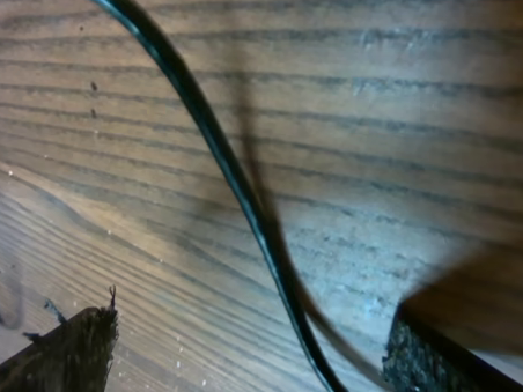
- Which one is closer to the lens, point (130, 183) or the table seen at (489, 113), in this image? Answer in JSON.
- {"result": "table seen at (489, 113)"}
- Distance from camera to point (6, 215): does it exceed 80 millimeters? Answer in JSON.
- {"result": true}
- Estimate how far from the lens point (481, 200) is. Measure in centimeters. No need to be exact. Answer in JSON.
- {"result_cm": 8}
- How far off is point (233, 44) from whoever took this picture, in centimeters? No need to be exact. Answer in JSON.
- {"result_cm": 9}
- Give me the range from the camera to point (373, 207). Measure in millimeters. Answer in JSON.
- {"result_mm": 89}
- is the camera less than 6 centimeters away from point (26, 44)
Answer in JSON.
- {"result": false}
